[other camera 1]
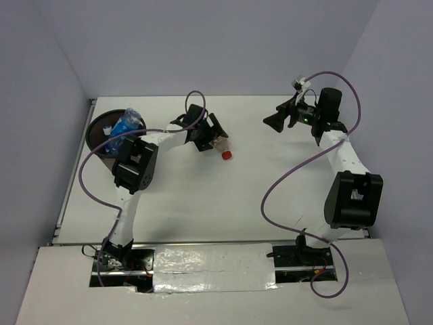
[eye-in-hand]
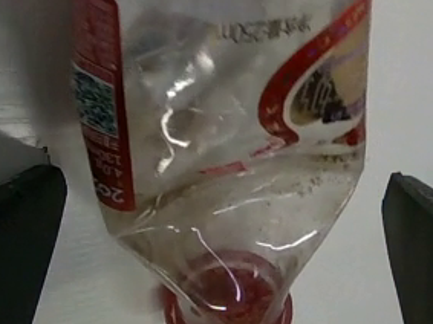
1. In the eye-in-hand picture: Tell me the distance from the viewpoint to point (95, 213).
~6.6 inches.
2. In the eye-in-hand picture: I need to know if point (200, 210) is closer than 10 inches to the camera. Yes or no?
Yes.
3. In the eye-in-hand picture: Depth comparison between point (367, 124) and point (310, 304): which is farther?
Point (310, 304).
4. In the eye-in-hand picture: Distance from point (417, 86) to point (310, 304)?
~4.3 inches.
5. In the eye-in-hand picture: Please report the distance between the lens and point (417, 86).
~9.6 inches.
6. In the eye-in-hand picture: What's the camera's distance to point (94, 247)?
~6.8 inches.
